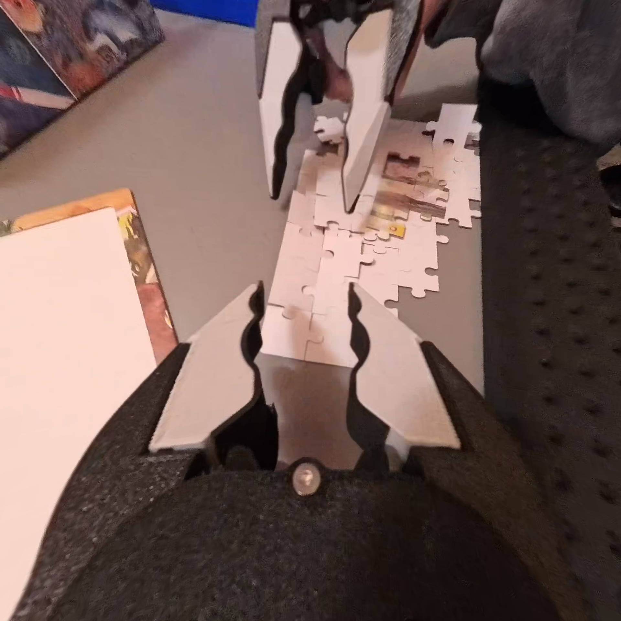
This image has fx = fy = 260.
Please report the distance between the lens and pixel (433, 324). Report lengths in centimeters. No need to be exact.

~19 cm

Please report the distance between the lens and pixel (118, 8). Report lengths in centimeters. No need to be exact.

~28 cm

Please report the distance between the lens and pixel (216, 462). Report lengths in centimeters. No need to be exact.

~7 cm

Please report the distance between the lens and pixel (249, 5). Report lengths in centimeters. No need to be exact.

~32 cm

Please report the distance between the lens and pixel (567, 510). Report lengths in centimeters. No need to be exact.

~13 cm

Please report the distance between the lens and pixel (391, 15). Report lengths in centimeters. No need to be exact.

~14 cm

